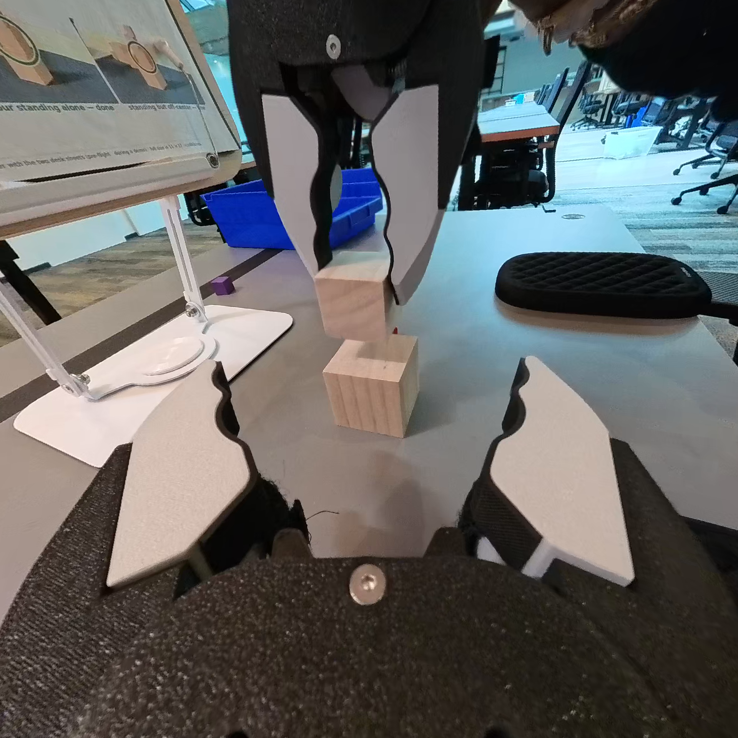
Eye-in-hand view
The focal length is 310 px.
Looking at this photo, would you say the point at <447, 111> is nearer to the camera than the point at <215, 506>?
No.

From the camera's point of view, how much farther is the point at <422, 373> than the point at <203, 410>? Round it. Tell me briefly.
17 centimetres behind.

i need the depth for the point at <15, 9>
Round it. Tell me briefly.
18 centimetres from the camera.

